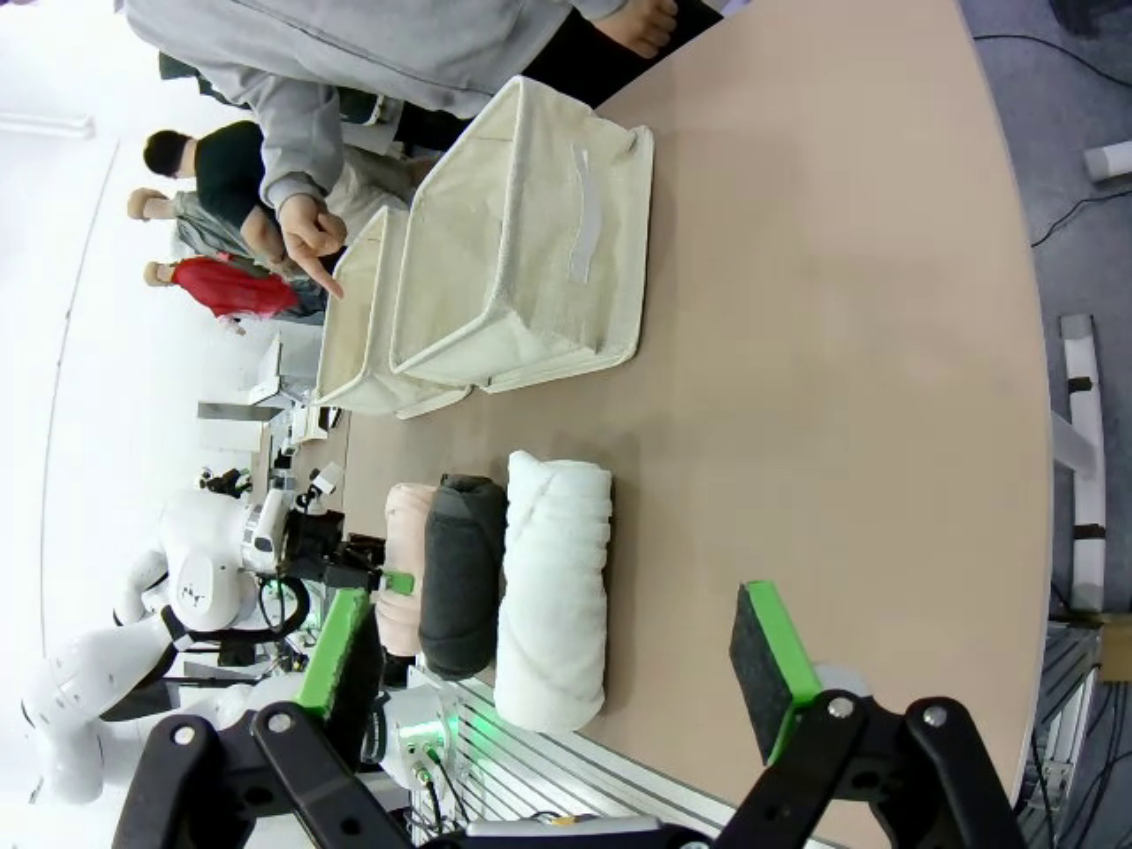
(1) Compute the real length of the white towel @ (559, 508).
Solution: roughly 20.6cm
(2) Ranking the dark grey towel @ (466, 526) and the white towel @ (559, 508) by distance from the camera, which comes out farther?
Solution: the dark grey towel
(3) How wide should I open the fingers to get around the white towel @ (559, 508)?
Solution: roughly 7.4cm
